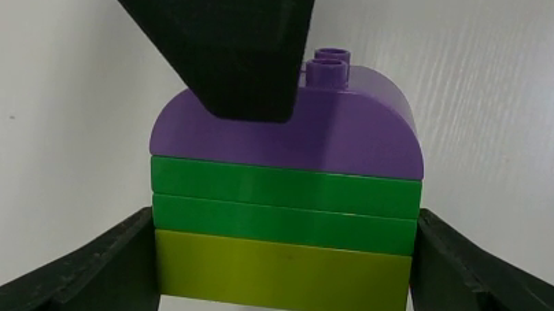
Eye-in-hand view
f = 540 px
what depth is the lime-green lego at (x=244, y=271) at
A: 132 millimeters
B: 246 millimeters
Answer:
A
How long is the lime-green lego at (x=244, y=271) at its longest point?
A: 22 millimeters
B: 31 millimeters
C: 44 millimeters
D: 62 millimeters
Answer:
D
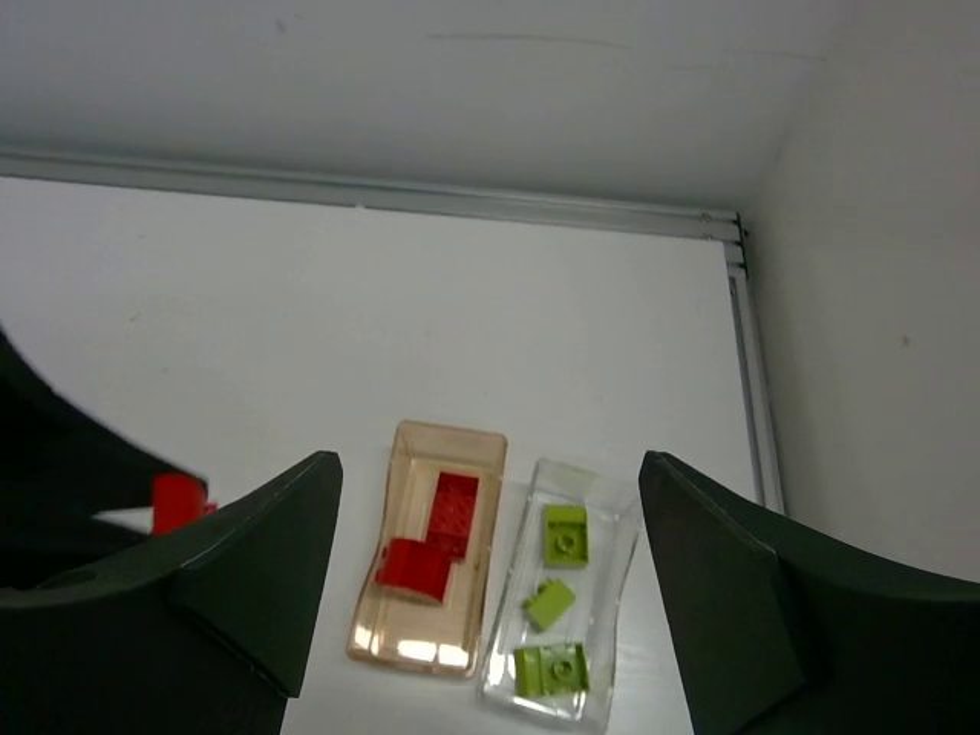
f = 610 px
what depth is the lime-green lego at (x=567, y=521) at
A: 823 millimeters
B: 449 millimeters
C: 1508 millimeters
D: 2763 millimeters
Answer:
B
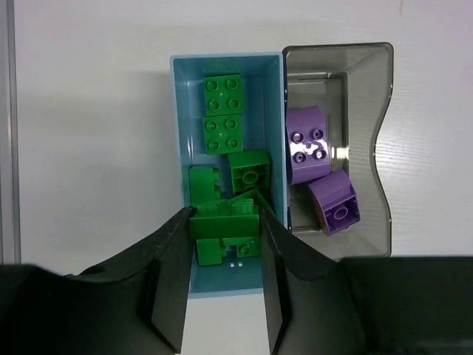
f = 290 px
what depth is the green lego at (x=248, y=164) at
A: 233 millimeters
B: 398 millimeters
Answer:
A
